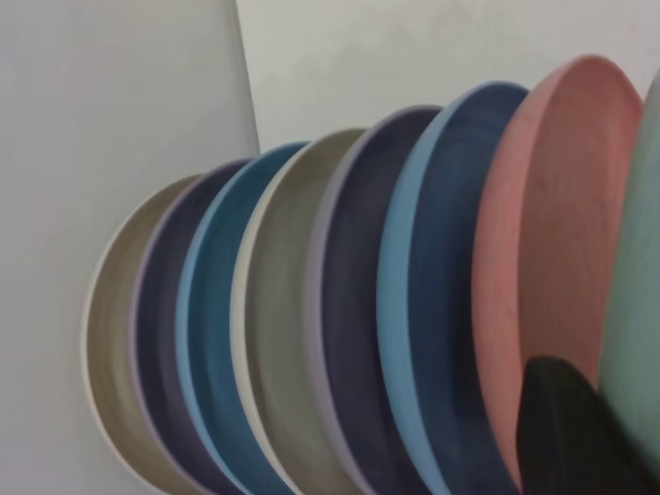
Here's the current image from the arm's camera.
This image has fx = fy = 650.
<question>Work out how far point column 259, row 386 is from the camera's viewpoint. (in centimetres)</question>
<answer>26.4 centimetres.</answer>
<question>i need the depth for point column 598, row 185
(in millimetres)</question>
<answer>294 millimetres.</answer>
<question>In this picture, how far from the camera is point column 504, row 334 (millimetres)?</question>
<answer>192 millimetres.</answer>
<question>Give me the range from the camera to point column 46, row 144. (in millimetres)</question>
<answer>410 millimetres.</answer>
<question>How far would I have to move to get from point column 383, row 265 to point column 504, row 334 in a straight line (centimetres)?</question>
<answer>4.9 centimetres.</answer>
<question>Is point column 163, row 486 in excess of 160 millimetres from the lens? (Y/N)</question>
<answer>Y.</answer>
